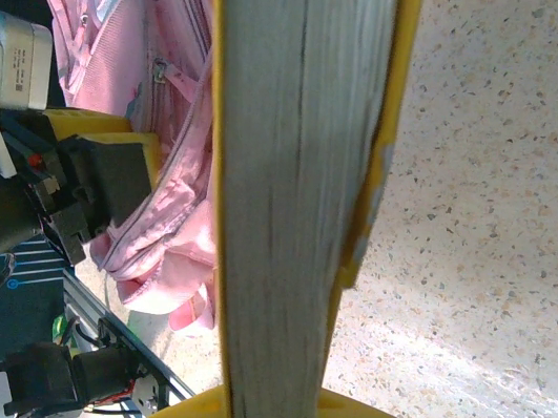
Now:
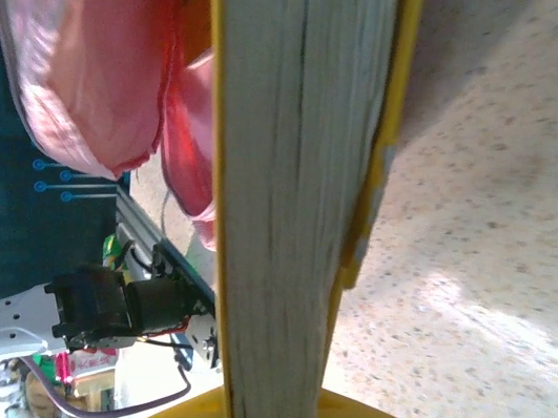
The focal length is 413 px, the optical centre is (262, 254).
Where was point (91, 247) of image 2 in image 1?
[40, 329]
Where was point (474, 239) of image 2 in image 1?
hidden
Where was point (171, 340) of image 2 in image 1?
[121, 408]
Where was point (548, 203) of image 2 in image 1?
hidden
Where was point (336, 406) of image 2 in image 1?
on the gripper
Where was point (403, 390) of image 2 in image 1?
hidden
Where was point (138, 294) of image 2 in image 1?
[83, 366]
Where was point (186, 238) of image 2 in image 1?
[125, 309]
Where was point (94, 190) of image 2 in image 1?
[40, 275]
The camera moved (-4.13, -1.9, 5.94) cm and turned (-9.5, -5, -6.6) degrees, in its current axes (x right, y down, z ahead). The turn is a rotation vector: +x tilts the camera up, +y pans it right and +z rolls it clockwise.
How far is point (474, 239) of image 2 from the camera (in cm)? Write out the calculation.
Match in image 1: hidden, so can't triangulate
Depth ≈ 20.7 cm
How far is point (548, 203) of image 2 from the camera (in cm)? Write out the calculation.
Match in image 1: hidden, so can't triangulate
Depth ≈ 17.8 cm
